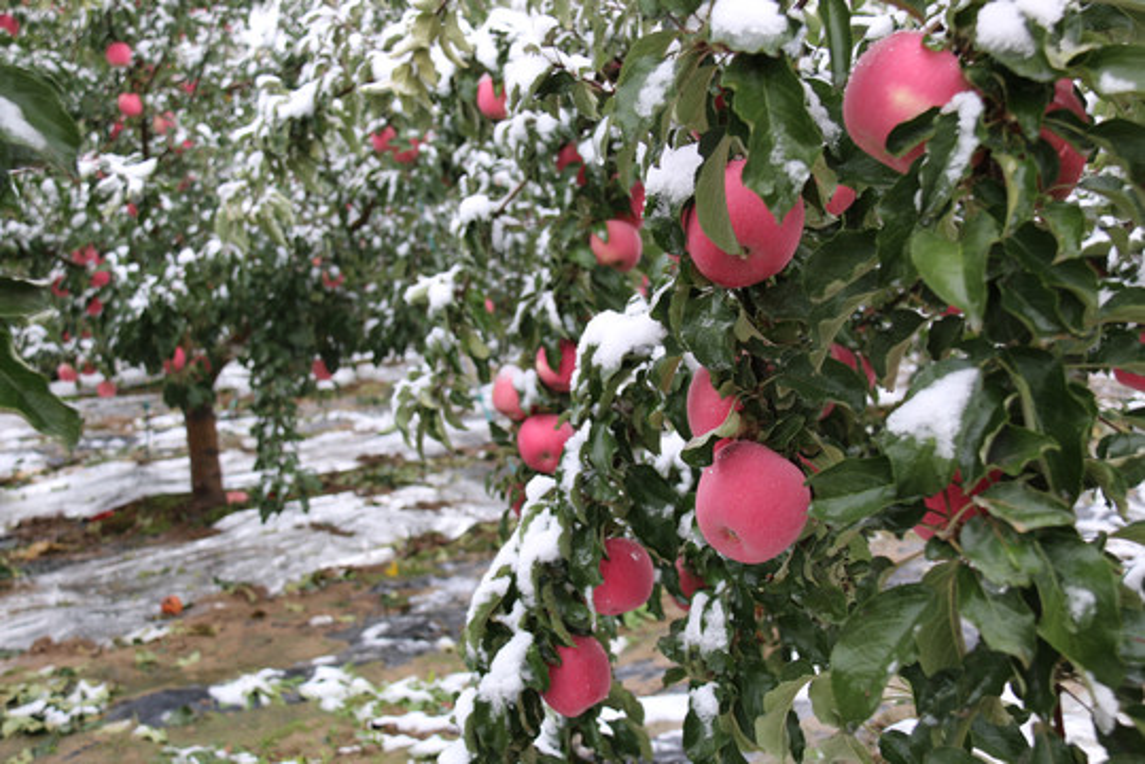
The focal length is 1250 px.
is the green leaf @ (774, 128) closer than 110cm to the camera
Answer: Yep
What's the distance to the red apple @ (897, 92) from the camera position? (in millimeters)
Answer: Around 801mm
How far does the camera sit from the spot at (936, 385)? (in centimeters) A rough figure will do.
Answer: Around 73cm
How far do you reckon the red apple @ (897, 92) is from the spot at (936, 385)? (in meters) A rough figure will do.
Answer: Around 0.20m
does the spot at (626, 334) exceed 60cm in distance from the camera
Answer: Yep
